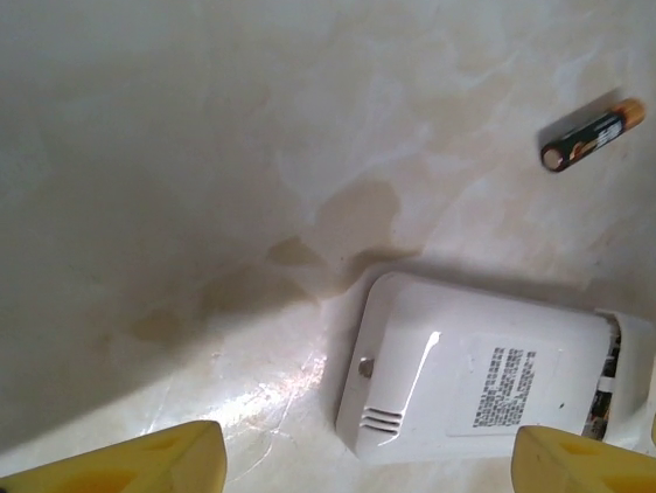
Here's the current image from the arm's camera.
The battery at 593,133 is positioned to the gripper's right.
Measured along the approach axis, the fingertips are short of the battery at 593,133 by 3 inches.
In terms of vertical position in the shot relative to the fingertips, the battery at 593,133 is further up.
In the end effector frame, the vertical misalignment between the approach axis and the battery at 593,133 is 2 inches up.
